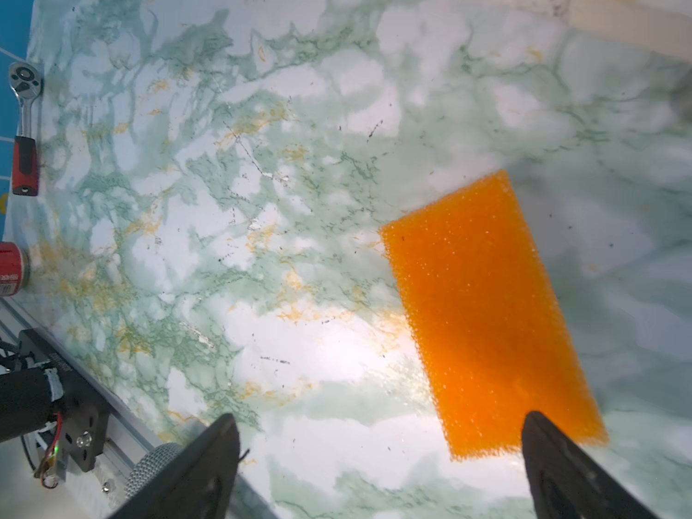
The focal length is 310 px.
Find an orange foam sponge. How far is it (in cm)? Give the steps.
Position in the image: (488, 326)
Opposite edges: (421, 356), (557, 305)
Size in the image = √((557 - 421)² + (356 - 305)²) = 145 px
Physical size ≈ 6.5 cm
Depth = focal length · physical size / size in the image = 310 · 6.5 / 145 = 13.9 cm
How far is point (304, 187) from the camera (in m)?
0.214
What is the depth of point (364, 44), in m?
0.196
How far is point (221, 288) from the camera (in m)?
0.247
